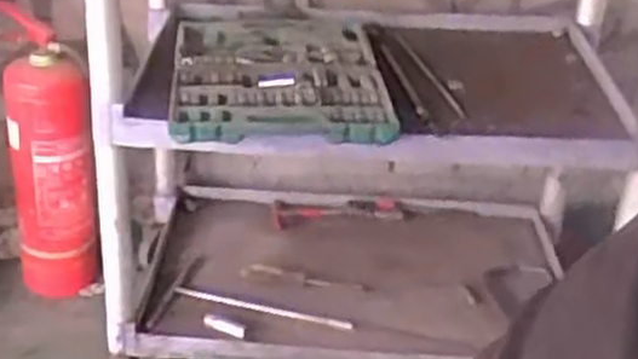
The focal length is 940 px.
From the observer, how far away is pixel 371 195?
157.9 centimetres

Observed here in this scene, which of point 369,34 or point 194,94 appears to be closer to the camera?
point 194,94

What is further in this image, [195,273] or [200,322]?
[195,273]

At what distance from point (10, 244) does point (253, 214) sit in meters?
0.416

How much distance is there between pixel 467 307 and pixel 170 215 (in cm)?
54.3

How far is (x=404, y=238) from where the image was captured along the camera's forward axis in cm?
154.8

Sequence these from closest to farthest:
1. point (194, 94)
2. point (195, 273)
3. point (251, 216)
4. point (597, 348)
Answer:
point (597, 348)
point (194, 94)
point (195, 273)
point (251, 216)

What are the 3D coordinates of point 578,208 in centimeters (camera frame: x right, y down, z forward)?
(43.6, 4.9, 164.6)

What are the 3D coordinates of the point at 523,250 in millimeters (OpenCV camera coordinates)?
(319, 112, 1520)

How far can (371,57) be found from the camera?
130.7cm

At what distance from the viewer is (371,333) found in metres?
1.348

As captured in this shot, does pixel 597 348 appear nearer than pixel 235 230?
Yes

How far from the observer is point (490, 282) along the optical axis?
57.56 inches

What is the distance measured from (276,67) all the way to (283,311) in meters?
0.367

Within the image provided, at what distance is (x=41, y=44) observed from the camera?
56.28 inches

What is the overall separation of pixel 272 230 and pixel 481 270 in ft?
1.096

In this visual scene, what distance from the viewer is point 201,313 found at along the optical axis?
131.8 centimetres

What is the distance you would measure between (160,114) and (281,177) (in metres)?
0.502

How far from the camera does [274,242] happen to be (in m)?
1.510

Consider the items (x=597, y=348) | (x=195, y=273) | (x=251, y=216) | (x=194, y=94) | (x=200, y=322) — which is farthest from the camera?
(x=251, y=216)

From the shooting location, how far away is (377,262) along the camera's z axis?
151.4cm

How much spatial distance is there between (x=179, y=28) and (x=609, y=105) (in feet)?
1.957

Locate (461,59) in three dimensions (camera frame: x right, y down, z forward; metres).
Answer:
(0.202, -0.170, 1.371)
